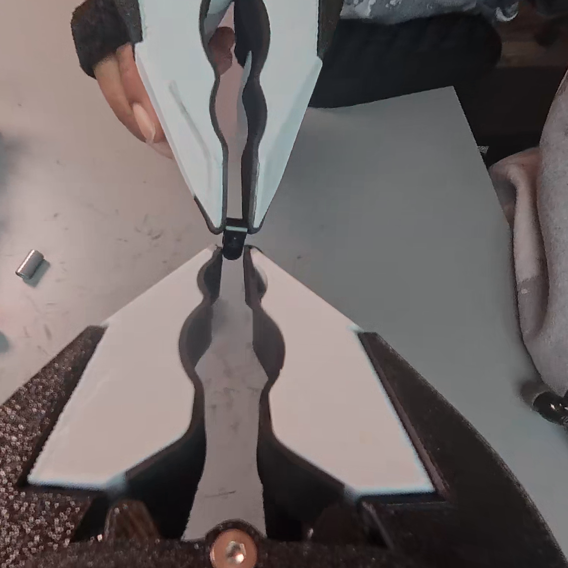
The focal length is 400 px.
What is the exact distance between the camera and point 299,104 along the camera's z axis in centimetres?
14.6

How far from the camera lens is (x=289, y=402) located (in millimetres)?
78

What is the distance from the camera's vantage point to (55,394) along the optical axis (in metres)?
0.073

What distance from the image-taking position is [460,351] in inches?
8.46

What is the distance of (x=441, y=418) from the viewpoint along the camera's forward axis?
79 mm

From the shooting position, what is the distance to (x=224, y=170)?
0.137 m

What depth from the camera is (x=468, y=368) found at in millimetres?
211

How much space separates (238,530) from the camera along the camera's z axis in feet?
0.191
